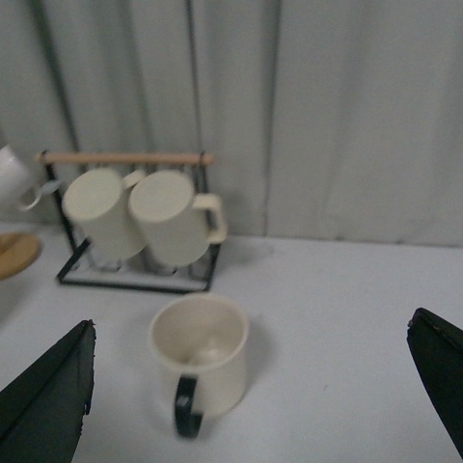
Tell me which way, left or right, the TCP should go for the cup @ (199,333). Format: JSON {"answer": "left"}
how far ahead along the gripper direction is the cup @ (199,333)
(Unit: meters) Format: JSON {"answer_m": 0.240}
